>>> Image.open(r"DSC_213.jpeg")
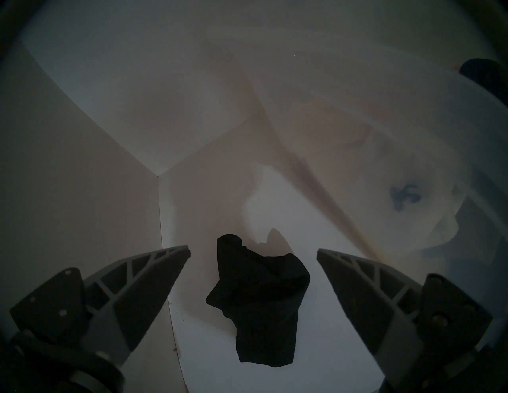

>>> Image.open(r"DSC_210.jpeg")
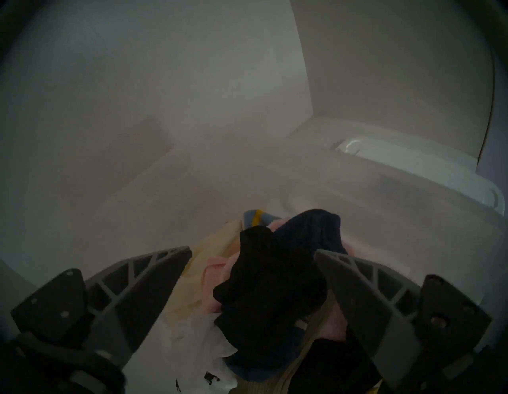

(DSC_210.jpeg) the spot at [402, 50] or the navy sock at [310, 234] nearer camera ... navy sock at [310, 234]
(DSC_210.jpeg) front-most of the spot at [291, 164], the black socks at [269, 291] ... black socks at [269, 291]
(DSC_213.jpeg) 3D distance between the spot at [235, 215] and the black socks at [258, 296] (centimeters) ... 14.0
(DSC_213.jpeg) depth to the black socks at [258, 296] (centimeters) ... 21.2
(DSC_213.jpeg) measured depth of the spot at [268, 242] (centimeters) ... 27.4
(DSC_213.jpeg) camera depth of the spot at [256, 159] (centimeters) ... 37.1
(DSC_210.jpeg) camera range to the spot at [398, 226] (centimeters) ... 30.7
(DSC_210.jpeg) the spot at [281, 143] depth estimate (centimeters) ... 61.6
